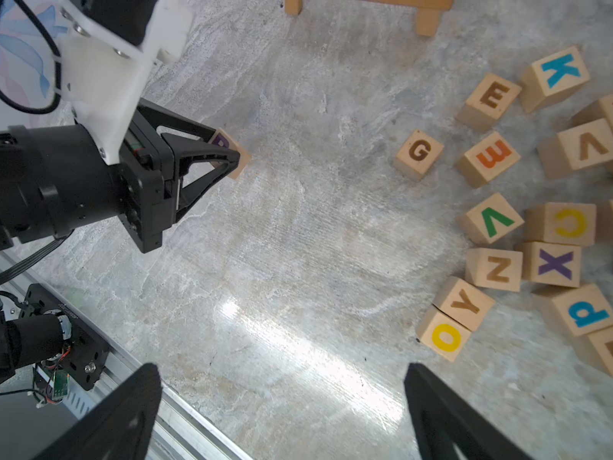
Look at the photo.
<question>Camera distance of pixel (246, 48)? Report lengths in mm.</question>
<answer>approx. 330 mm</answer>
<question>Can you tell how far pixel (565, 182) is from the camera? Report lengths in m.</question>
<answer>approx. 0.237 m</answer>
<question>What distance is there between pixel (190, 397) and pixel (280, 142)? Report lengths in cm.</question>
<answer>approx. 31.6 cm</answer>
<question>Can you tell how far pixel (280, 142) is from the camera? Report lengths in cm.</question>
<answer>approx. 30.8 cm</answer>
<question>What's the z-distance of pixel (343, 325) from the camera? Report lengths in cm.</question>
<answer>approx. 27.5 cm</answer>
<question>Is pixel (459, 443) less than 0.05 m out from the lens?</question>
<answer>no</answer>
